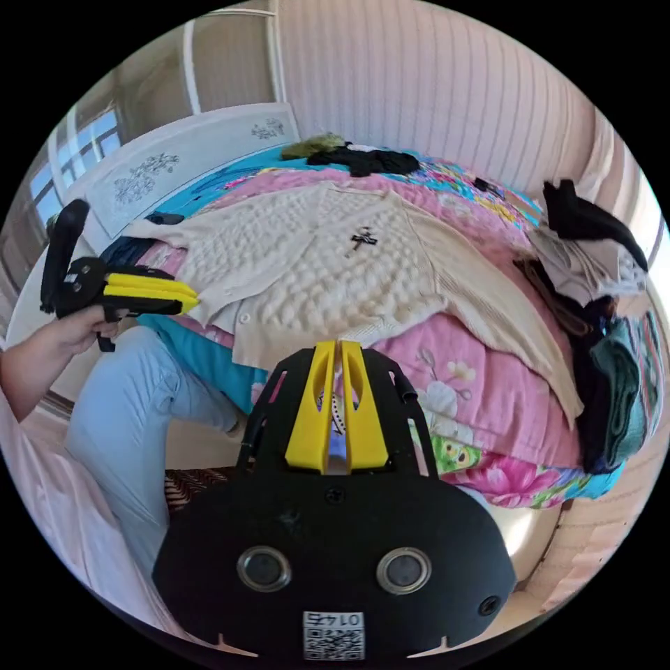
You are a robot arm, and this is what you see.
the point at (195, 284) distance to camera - 0.322 m
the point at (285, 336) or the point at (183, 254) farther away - The point at (183, 254)
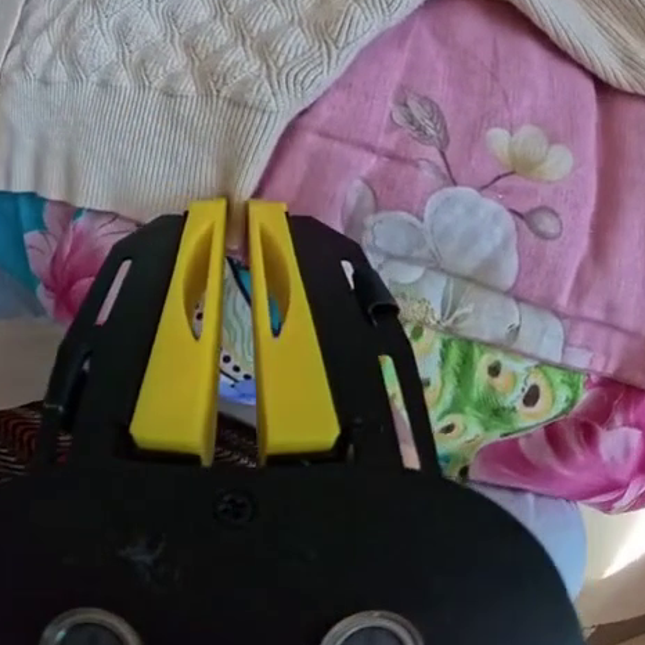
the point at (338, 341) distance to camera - 0.082 m
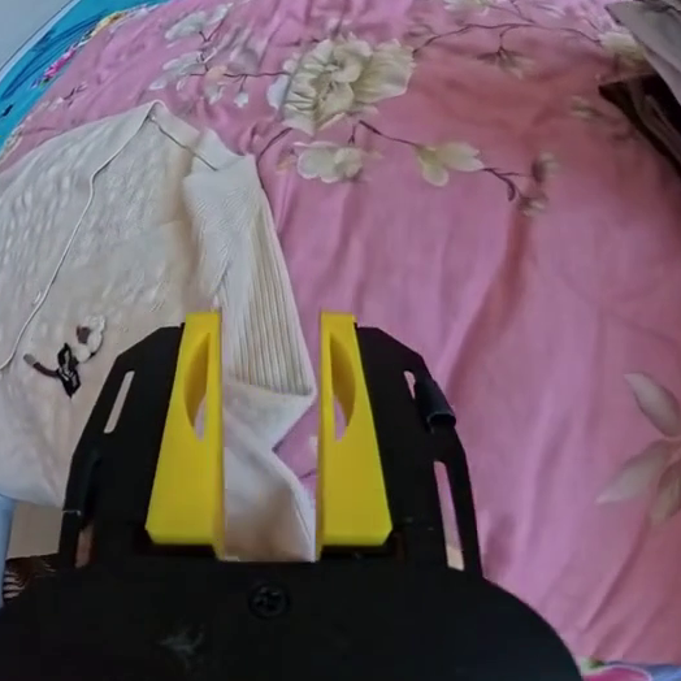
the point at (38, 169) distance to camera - 0.383 m
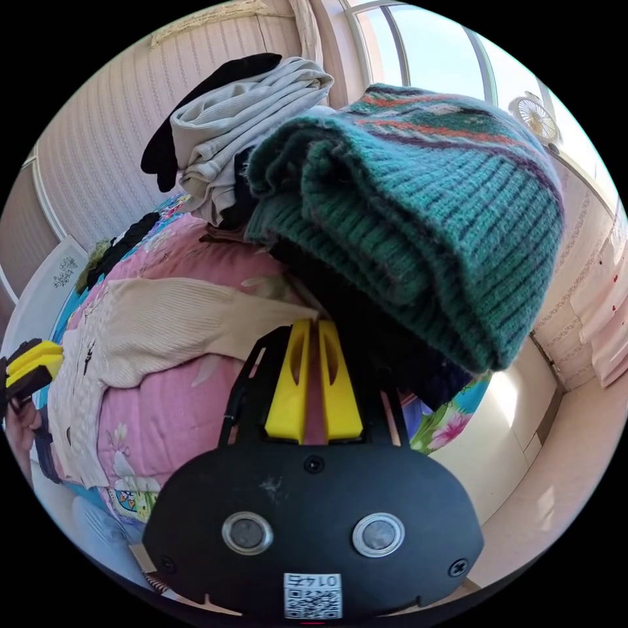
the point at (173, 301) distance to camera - 0.260 m
